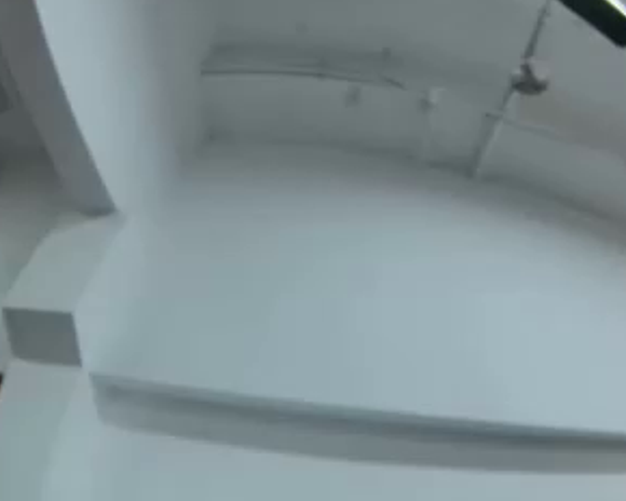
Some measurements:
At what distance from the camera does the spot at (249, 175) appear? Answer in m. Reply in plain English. I'd say 1.93 meters.
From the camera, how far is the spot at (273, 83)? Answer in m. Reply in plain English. About 1.98 meters from the camera.
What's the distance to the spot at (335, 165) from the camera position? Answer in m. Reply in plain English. 2.03 meters.
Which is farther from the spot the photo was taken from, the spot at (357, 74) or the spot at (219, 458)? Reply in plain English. It would be the spot at (357, 74).
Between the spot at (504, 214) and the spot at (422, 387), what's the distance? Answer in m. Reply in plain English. They're about 1.29 meters apart.
